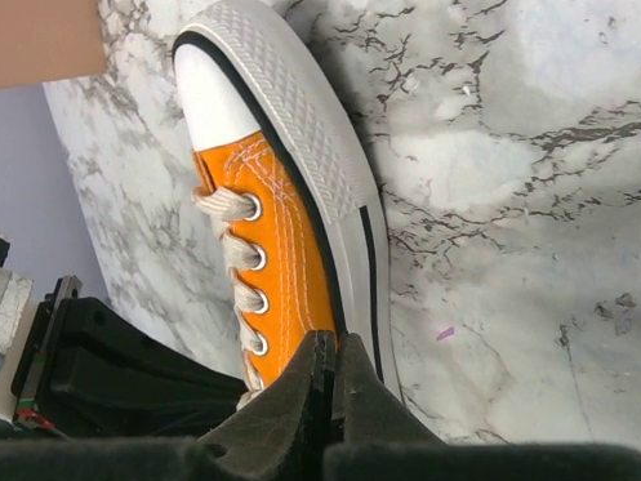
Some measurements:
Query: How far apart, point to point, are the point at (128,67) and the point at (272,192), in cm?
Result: 26.4 cm
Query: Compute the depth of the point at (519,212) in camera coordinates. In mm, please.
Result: 151 mm
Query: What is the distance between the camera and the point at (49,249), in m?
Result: 0.794 m
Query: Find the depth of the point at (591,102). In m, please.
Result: 0.125 m
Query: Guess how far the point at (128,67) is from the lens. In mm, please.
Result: 398 mm
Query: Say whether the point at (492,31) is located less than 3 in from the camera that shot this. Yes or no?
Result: No
